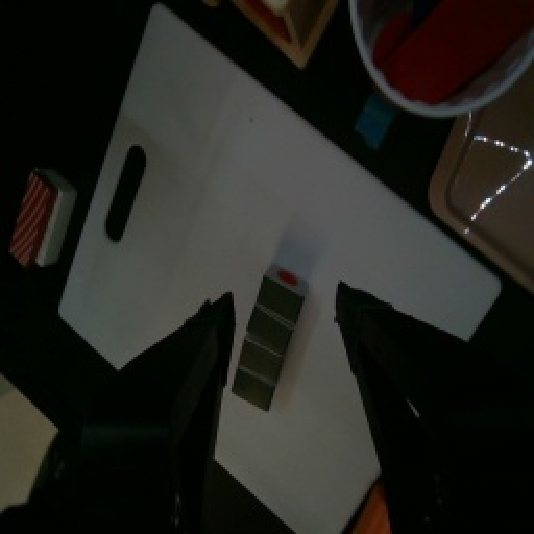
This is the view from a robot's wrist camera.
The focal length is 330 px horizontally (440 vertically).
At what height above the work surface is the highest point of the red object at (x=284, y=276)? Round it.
0.02 m
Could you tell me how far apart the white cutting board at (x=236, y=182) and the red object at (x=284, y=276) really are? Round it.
0.08 m
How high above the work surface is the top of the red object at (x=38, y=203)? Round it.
0.02 m
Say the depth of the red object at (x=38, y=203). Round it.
0.32 m
